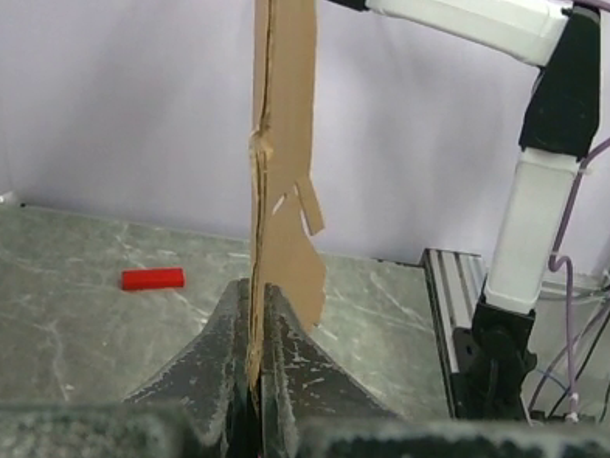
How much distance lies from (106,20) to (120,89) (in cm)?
10.3

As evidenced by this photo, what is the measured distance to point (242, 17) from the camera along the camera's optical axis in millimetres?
832

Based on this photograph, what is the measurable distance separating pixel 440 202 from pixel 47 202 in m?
0.655

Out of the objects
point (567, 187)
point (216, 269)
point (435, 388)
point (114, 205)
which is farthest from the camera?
point (114, 205)

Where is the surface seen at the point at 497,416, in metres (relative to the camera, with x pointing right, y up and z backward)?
(0.022, -0.022, -0.072)

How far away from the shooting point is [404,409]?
2.95 inches

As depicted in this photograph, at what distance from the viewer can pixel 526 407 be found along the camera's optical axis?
2.687ft

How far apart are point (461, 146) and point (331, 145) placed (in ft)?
0.636

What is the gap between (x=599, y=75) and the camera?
1.794 feet

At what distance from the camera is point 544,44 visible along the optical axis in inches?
21.62

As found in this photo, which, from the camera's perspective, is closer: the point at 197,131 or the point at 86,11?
the point at 86,11

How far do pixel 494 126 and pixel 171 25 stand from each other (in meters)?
0.488

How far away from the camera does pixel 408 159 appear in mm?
938

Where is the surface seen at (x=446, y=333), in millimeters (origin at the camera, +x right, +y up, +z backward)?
(196, -145, -869)

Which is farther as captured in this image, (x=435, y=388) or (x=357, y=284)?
(x=357, y=284)

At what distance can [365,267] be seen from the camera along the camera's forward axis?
966 mm

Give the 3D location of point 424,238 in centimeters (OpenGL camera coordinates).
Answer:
(19.5, -1.5, -101.8)

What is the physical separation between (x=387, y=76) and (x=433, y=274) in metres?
0.319

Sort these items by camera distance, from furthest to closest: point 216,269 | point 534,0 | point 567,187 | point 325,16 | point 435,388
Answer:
point 216,269 → point 325,16 → point 567,187 → point 534,0 → point 435,388

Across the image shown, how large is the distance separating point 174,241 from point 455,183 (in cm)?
44.7

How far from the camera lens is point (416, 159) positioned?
0.938m

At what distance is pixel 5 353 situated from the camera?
0.713m

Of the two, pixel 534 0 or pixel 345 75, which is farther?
pixel 345 75
